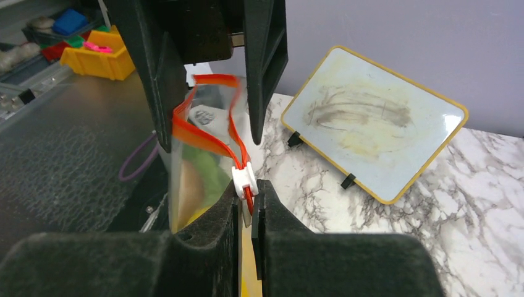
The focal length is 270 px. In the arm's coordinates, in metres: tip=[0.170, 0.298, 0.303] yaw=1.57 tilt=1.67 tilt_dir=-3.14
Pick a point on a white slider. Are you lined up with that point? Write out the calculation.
White slider: pixel (243, 176)
Spot straight below the gripper: below the picture
Gap right in the picture ≈ -0.004 m
Gap up in the picture ≈ -0.012 m (measured in the arm's xy plane; from this camera angle, the point appears above the landing spot)
Picture right, in the arm's axes = (cos(yaw), sin(yaw)) = (cos(1.57), sin(1.57)) = (0.001, 1.000)
Picture up, in the arm's axes = (-sin(yaw), cos(yaw)) = (-1.000, 0.001)
Move = gap right × picture right + gap up × picture up = -0.004 × (0.001, 1.000) + (-0.012) × (-1.000, 0.001) = (0.012, -0.004) m
Target = tip + move = (0.170, 0.298) + (0.012, -0.004) = (0.182, 0.294) m
Length of the move = √(0.012² + (-0.004)²) = 0.013 m
Lined up (within 0.02 m)? 0.013 < 0.02, so yes
